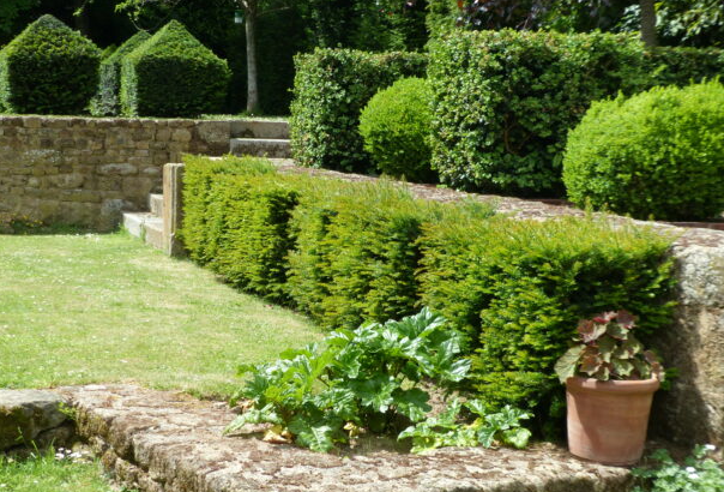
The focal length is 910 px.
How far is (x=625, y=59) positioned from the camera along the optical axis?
258 inches

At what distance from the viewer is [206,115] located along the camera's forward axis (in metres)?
13.1

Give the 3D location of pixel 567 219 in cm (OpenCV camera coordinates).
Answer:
(94, -12, 417)

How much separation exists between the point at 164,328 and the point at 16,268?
276 cm

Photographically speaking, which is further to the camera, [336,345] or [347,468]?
[336,345]

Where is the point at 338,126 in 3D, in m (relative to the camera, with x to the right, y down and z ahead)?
(-0.23, -1.17, 8.93)

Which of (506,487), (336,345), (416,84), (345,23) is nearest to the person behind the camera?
(506,487)

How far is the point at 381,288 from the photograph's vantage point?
4.99 meters

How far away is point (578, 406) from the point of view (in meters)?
3.53

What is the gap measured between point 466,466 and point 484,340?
0.67m

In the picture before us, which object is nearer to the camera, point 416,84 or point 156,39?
point 416,84

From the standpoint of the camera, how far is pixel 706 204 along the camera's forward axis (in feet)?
15.7

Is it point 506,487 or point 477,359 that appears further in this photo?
point 477,359

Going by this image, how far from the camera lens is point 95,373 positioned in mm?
4699

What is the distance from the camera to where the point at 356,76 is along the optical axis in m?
8.95

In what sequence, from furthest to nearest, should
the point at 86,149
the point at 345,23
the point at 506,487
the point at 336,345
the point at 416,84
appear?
the point at 345,23
the point at 86,149
the point at 416,84
the point at 336,345
the point at 506,487

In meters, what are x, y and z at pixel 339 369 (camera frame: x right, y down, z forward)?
(-0.09, 0.52, 3.86)

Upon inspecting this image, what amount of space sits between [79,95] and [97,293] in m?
5.89

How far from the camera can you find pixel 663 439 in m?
3.73

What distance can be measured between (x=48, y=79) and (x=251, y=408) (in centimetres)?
917

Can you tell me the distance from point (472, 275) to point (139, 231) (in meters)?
6.89

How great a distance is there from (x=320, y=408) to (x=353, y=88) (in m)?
5.60

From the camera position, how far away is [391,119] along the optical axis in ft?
25.4
